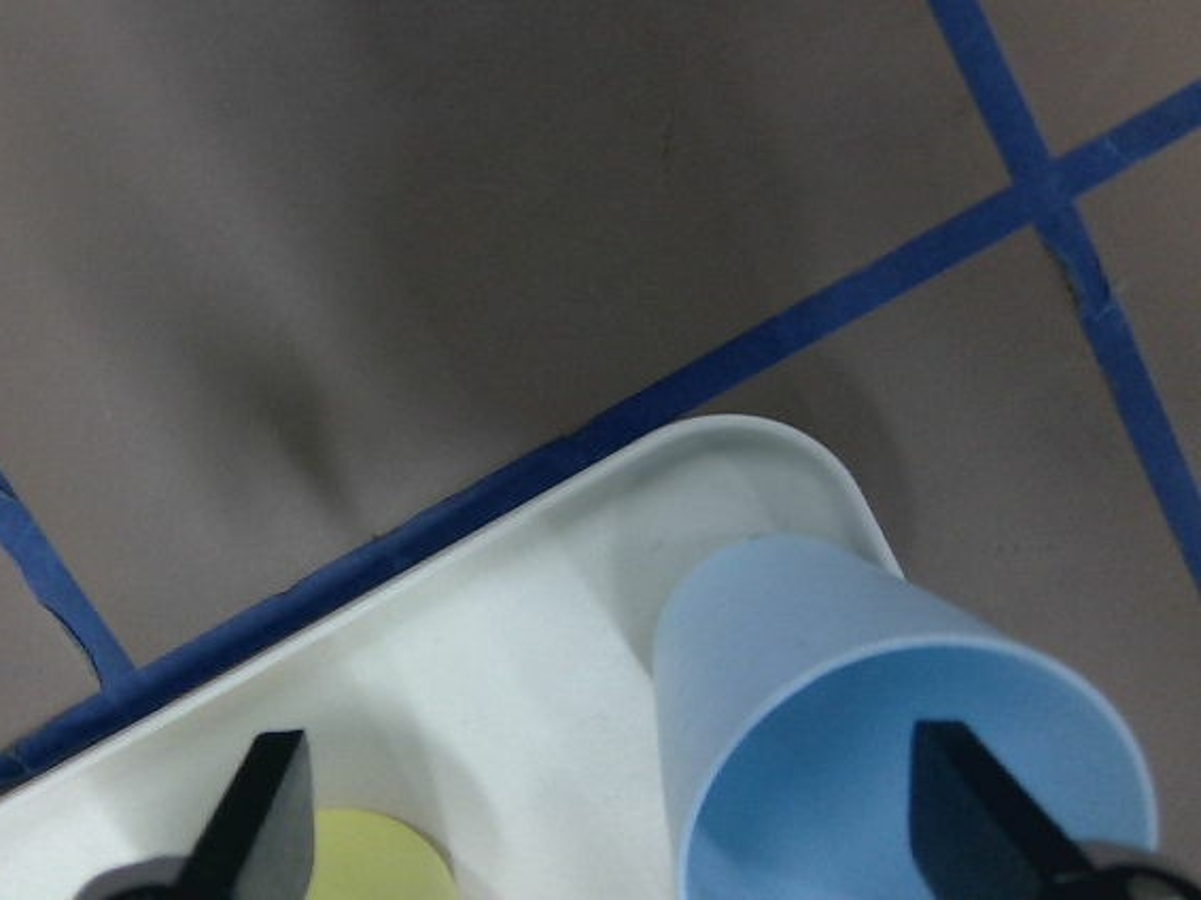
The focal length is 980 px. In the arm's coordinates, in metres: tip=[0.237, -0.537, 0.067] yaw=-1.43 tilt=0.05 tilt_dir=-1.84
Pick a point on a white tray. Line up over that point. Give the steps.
White tray: at (544, 606)
Going straight down, the gripper lands at: (567, 597)
Error right in the image: about -0.005 m
Error up in the image: about -0.002 m
Image right, in the arm's axes = (cos(yaw), sin(yaw)) = (cos(-1.43), sin(-1.43)) = (0.140, -0.990)
Image up, in the arm's axes = (-sin(yaw), cos(yaw)) = (0.990, 0.140)
Move = error right * image right + error up * image up = -0.005 * (0.140, -0.990) + (-0.002) * (0.990, 0.140) = (-0.003, 0.005) m
Goal = tip + move = (0.237, -0.537) + (-0.003, 0.005) = (0.234, -0.532) m
Distance to move = sqrt((-0.003)^2 + 0.005^2) = 0.006 m
Lined up before the move (within 0.02 m)? 0.006 < 0.02, so yes
